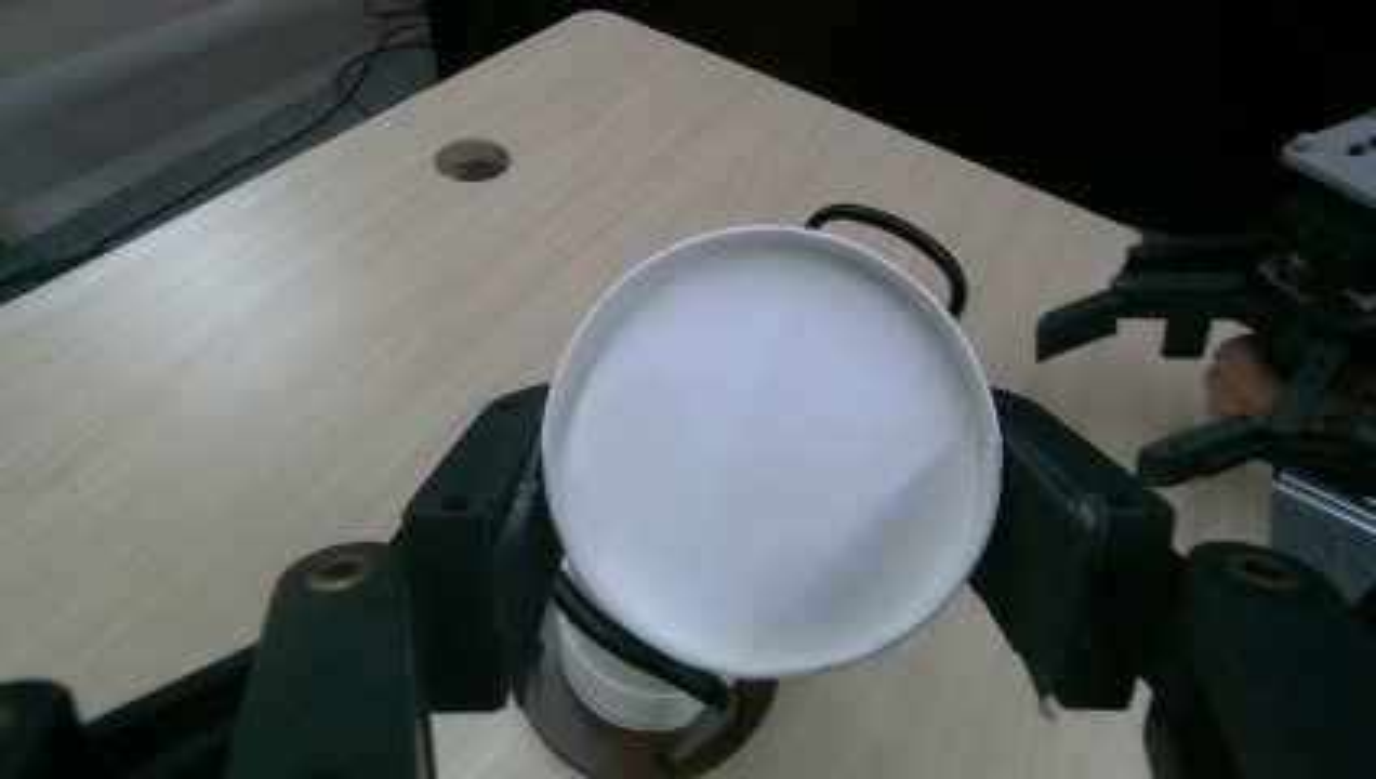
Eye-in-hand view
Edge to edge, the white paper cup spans 53mm.
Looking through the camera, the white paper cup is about 85mm away.
